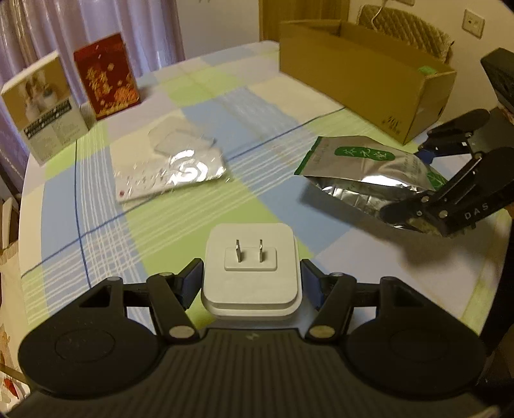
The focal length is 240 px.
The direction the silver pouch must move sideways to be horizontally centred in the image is left.
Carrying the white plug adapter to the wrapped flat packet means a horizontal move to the left in the frame.
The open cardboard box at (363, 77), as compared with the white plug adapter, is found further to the right in the image.
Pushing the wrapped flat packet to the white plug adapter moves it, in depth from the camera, closer
